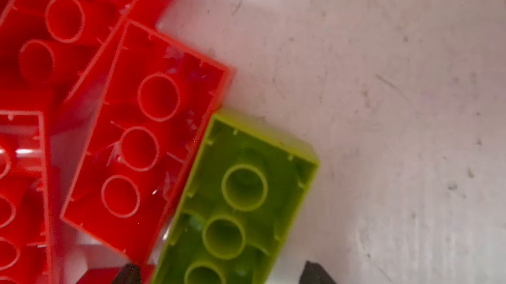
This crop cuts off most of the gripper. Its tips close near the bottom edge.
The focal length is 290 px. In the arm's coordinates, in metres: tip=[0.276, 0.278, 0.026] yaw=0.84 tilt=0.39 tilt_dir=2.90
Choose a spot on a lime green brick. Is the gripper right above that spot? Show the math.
Lime green brick: at (233, 228)
Going straight down, the gripper lands at: (225, 281)
Error right in the image ~ 0.002 m
Error up in the image ~ 0.016 m
Image right, in the arm's axes = (cos(yaw), sin(yaw)) = (cos(0.84), sin(0.84)) = (0.667, 0.745)
Image up, in the arm's axes = (-sin(yaw), cos(yaw)) = (-0.745, 0.667)
Move = error right * image right + error up * image up = 0.002 * (0.667, 0.745) + 0.016 * (-0.745, 0.667) = (-0.011, 0.012) m
Goal = tip + move = (0.276, 0.278) + (-0.011, 0.012) = (0.265, 0.290) m
Length of the move = sqrt((-0.011)**2 + 0.012**2) = 0.016 m
Lined up (within 0.02 m)? 0.016 < 0.02, so yes
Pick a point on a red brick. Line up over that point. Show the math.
Red brick: at (147, 133)
Going straight down, the gripper lands at: (225, 281)
Error right in the image ~ -0.026 m
Error up in the image ~ 0.045 m
Image right, in the arm's axes = (cos(yaw), sin(yaw)) = (cos(0.84), sin(0.84)) = (0.667, 0.745)
Image up, in the arm's axes = (-sin(yaw), cos(yaw)) = (-0.745, 0.667)
Move = error right * image right + error up * image up = -0.026 * (0.667, 0.745) + 0.045 * (-0.745, 0.667) = (-0.051, 0.011) m
Goal = tip + move = (0.276, 0.278) + (-0.051, 0.011) = (0.225, 0.289) m
Length of the move = sqrt((-0.051)**2 + 0.011**2) = 0.052 m
Lined up before the move (within 0.02 m)? 0.052 >= 0.02, so no
